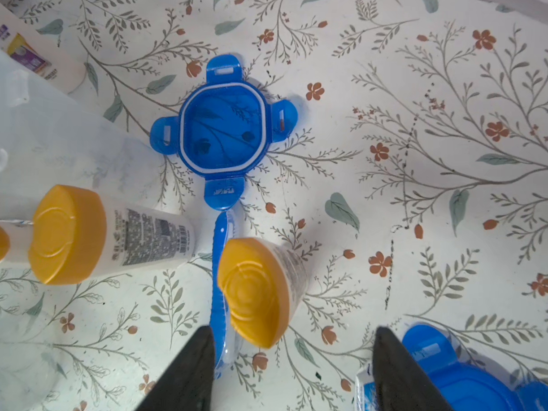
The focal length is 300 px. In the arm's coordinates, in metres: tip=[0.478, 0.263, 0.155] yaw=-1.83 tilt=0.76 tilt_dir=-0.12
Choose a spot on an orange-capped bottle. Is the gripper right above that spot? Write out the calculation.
Orange-capped bottle: pixel (258, 288)
Where the gripper would land: (318, 303)
Offset right in the image ≈ -0.016 m
Offset up in the image ≈ 0.015 m
Image right, in the arm's axes = (cos(yaw), sin(yaw)) = (cos(-1.83), sin(-1.83)) = (-0.256, -0.967)
Image up, in the arm's axes = (-sin(yaw), cos(yaw)) = (0.967, -0.256)
Move = offset right × image right + offset up × image up = -0.016 × (-0.256, -0.967) + 0.015 × (0.967, -0.256) = (0.019, 0.012) m
New position = tip + move = (0.478, 0.263) + (0.019, 0.012) = (0.497, 0.275) m
Length of the move = √(0.019² + 0.012²) = 0.022 m
Lined up (within 0.02 m)? 0.022 ≥ 0.02, so no
